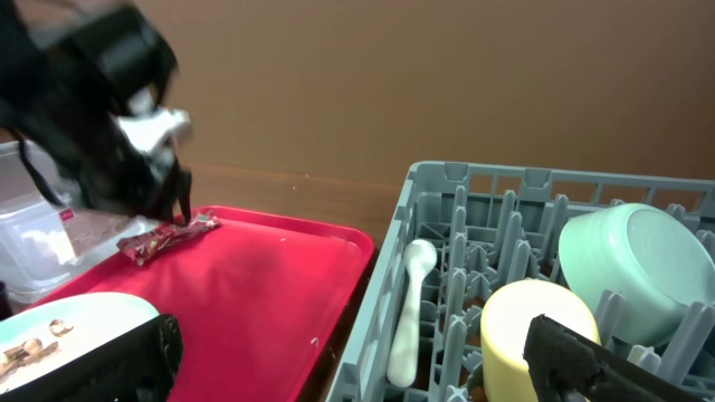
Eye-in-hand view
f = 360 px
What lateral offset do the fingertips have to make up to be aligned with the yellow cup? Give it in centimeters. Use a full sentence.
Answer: Lining my fingers up with the yellow cup takes a sideways move of 10.0 cm to the right.
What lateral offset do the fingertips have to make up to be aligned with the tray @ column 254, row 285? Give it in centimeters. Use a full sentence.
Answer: Lining my fingers up with the tray @ column 254, row 285 takes a sideways move of 11.3 cm to the left.
